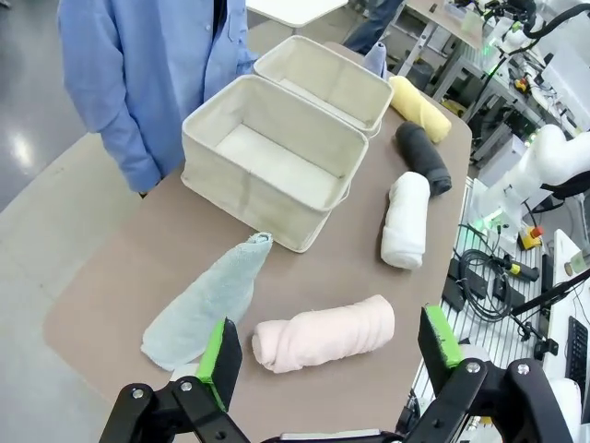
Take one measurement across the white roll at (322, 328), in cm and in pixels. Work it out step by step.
Real size ≈ 7.5 cm
Edges: (318, 311), (330, 360)
Apparent size = √((330 − 318)² + (360 − 311)²) = 50 px
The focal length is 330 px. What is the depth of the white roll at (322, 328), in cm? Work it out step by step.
Distance = focal length × real size / apparent size = 330 × 7.5 / 50 = 49.5 cm
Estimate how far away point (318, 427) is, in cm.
46.1
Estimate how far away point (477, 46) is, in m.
1.758
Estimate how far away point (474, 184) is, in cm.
109.5
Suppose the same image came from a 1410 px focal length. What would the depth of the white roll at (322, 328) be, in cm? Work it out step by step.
Distance = focal length × real size / apparent size = 1410 × 7.5 / 50 = 211.5 cm
